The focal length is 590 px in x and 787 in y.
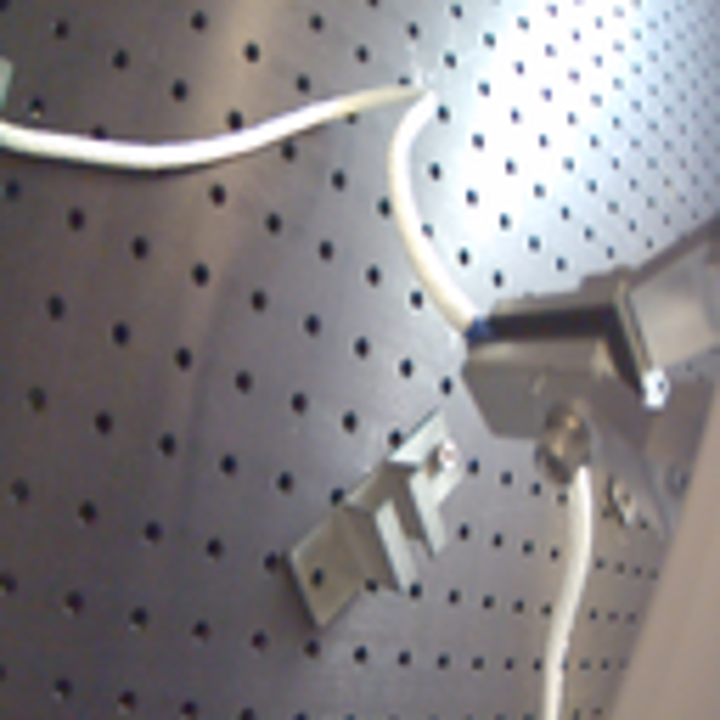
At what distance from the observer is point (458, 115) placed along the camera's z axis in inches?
11.37

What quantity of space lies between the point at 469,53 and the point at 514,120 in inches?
1.72

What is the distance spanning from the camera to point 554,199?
329mm

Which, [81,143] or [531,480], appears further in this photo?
[531,480]

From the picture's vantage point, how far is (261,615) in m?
0.226

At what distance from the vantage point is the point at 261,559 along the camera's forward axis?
0.227 meters

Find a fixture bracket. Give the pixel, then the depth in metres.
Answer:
[379,525], 0.225 metres

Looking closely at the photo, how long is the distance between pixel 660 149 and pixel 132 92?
37.9 cm

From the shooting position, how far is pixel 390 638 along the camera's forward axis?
0.260 meters

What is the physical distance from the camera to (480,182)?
29.6cm

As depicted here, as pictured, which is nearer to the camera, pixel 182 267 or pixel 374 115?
pixel 182 267

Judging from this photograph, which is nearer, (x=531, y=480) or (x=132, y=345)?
(x=132, y=345)

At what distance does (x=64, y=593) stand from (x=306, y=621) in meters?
0.099

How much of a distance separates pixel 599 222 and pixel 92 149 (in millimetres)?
297

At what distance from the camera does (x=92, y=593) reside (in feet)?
0.624

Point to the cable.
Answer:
[424,244]

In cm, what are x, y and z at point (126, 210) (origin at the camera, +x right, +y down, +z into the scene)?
(-8.7, -4.2, 20.0)

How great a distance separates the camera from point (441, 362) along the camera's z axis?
0.279 metres

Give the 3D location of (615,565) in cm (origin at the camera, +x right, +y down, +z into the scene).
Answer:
(16.8, 10.1, 36.5)
